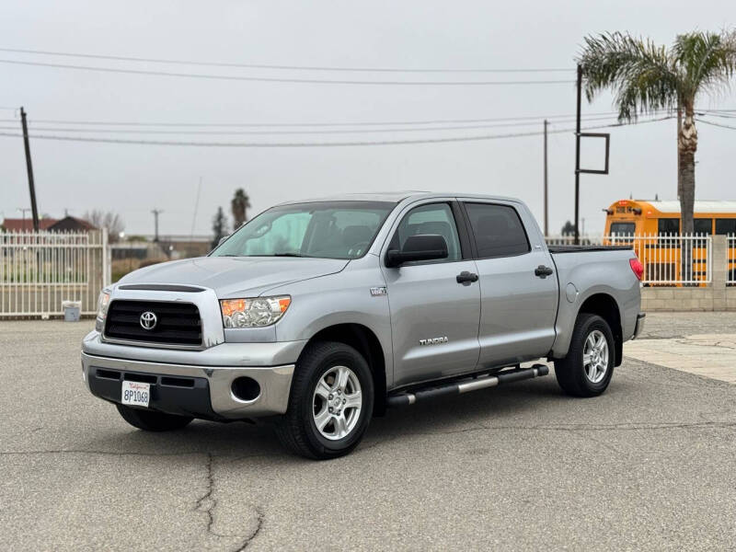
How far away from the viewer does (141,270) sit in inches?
286

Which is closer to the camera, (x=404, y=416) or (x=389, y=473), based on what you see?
(x=389, y=473)

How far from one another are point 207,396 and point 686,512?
300cm

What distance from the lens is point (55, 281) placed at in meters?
21.1

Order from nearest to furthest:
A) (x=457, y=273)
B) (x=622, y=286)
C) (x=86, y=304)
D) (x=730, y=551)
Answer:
(x=730, y=551)
(x=457, y=273)
(x=622, y=286)
(x=86, y=304)

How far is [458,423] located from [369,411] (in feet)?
4.85

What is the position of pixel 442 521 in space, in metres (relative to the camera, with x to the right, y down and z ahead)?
(0.41, 1.34, 5.28)

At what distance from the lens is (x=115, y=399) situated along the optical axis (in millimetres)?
6773

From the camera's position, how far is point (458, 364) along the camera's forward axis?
7.82 meters

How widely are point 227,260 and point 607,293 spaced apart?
160 inches

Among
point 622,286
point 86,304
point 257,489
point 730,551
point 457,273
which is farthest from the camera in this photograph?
point 86,304

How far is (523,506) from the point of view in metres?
5.59

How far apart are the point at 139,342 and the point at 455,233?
285 centimetres

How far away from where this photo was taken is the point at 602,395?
9.71m

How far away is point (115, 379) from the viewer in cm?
673

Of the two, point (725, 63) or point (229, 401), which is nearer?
point (229, 401)

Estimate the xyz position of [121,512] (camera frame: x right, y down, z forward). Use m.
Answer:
(-1.39, 1.34, 5.45)

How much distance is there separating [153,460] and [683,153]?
23.4 metres

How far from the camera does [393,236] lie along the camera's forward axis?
7449 mm

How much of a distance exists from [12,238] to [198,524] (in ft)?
56.7

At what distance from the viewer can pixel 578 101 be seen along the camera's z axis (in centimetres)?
3238

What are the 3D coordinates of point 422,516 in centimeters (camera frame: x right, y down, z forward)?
(30, 134, 536)

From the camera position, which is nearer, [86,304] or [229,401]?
[229,401]
